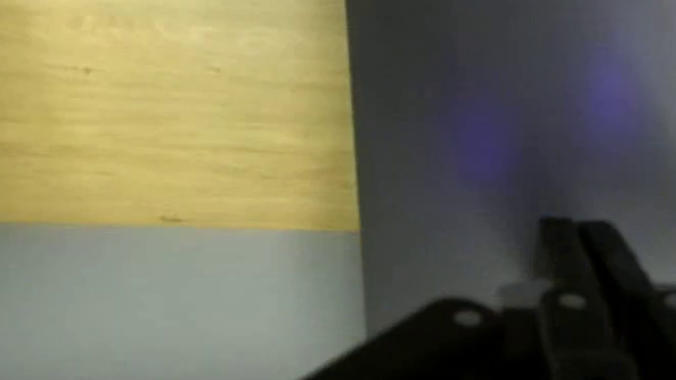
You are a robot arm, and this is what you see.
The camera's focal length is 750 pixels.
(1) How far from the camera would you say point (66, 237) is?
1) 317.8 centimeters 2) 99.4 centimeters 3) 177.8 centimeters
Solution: 2)
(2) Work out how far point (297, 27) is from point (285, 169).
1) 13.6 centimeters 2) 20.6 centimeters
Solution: 2)
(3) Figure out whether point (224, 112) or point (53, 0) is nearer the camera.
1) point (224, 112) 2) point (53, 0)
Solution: 2)
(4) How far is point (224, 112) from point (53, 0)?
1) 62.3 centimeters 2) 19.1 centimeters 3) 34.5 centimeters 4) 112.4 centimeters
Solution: 2)
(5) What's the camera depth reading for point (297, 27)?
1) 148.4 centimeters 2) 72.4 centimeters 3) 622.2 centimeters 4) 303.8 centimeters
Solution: 2)
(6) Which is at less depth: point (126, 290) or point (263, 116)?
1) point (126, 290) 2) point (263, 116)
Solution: 2)
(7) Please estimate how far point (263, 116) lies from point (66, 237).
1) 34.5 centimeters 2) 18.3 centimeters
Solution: 1)
